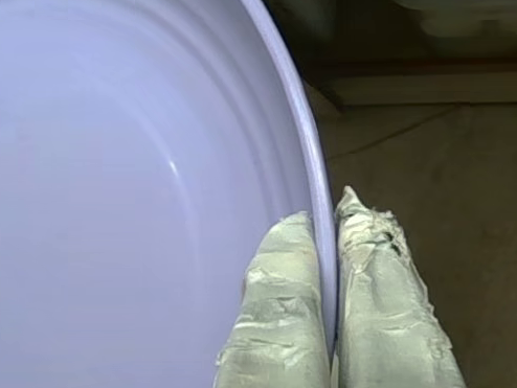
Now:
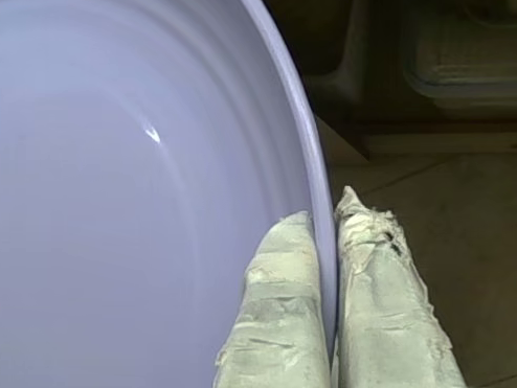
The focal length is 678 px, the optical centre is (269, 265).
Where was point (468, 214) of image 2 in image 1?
[469, 183]
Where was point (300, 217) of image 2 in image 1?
moved
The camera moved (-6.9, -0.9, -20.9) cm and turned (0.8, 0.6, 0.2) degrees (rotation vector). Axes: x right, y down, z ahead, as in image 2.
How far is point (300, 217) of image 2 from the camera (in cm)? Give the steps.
Same point in image 1: it moved, so can't triangulate
Depth ≈ 12.8 cm
